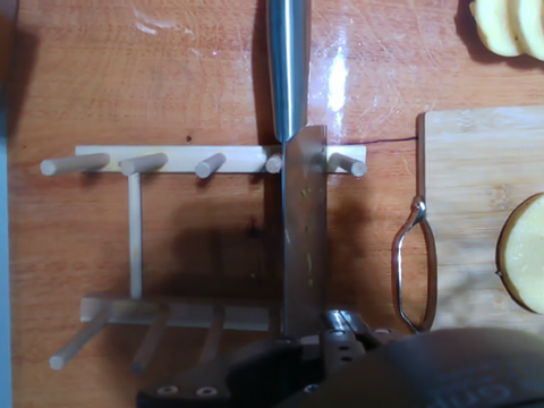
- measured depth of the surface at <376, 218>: 39 cm
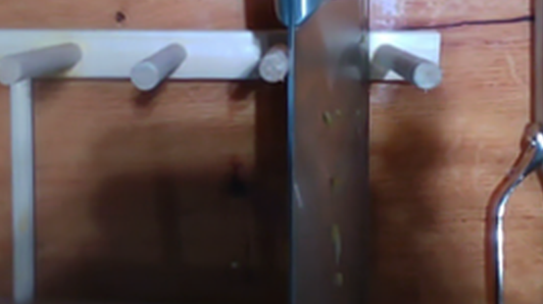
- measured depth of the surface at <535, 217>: 39 cm
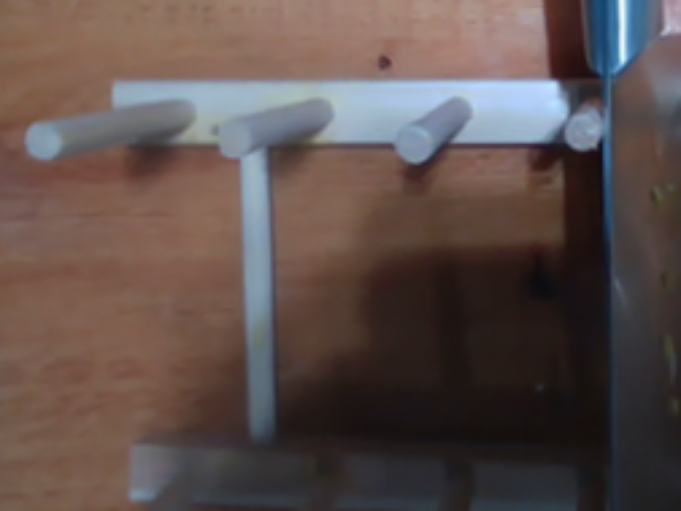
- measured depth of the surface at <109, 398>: 43 cm
